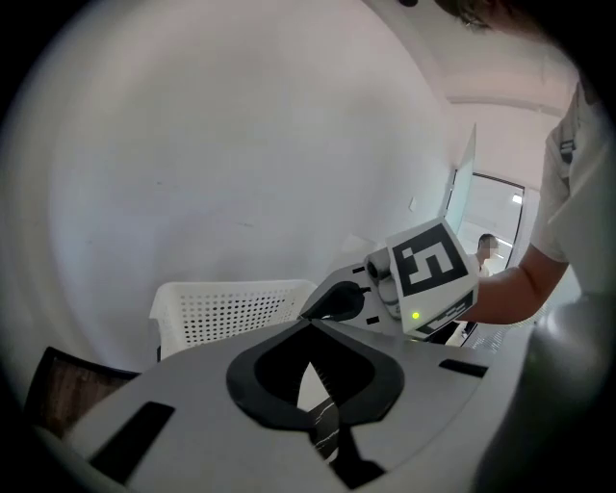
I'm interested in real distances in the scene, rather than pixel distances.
Query: Checking: how far is the point at 362,251 from the point at 419,190?
Result: Approximately 919 mm
Query: What's the distance to the point at 419,190 from the camera position?
Result: Approximately 886 mm
Query: What distance is the point at 362,251 from the camera at?
Result: Approximately 430 mm
Query: Is the point at 257,136 more distant from the camera than 220 mm? Answer yes or no.
Result: Yes
Query: Depth reading at the point at 360,160?
Result: Approximately 561 mm
Query: depth check: the point at 292,204 vs the point at 419,286, which is farther
Result: The point at 292,204
